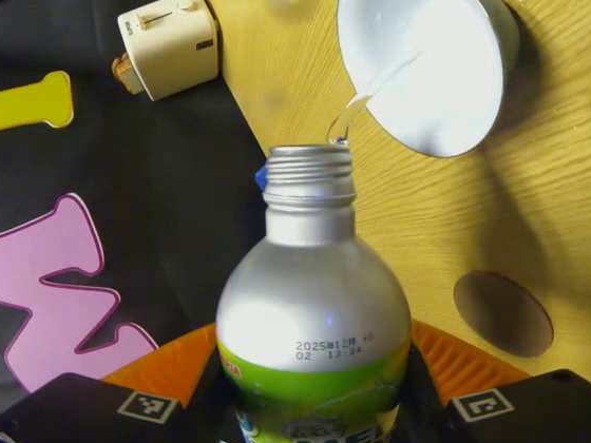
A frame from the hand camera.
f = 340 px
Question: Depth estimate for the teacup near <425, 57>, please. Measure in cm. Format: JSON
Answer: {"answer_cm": 10.0}

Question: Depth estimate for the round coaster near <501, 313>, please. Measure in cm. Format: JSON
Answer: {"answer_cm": 20.3}

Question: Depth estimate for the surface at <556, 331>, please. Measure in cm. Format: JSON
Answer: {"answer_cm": 15.5}

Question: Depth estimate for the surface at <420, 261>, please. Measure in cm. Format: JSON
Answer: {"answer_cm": 27.7}

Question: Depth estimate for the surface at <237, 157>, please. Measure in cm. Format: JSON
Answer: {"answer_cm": 59.4}

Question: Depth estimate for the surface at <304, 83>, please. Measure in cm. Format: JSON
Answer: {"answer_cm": 28.8}

